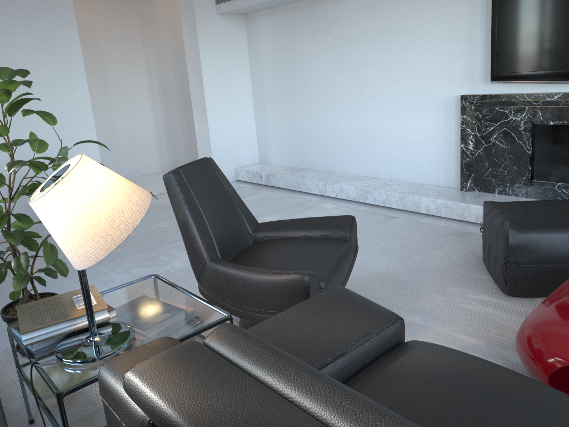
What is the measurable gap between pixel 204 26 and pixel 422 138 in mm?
2692

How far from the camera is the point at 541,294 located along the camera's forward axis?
8.06ft

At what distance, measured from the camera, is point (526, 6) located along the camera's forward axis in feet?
10.8

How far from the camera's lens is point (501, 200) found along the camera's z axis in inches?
144

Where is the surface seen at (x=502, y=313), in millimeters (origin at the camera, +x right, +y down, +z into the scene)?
(1040, 571, 2353)

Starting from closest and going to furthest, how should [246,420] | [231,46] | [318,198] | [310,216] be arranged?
[246,420], [310,216], [318,198], [231,46]

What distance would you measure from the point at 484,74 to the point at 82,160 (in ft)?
10.5

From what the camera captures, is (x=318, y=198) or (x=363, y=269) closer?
(x=363, y=269)

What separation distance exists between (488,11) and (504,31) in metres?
0.27

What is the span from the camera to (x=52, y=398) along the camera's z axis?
1607 mm

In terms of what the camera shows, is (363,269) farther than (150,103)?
No

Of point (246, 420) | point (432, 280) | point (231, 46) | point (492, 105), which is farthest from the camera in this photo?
point (231, 46)

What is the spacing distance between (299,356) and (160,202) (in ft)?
13.0

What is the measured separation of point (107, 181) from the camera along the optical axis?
144cm

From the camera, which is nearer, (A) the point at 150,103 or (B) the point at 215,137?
(B) the point at 215,137

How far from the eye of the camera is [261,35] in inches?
218

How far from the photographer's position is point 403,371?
140 cm

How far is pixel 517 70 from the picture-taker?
3423 millimetres

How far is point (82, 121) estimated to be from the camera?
183 inches

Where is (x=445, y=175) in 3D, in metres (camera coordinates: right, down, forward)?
(1.36, -0.15, 4.16)

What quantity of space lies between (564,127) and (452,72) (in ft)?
3.08

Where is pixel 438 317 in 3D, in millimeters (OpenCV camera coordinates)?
(737, 592, 2352)

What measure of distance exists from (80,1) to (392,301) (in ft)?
17.8
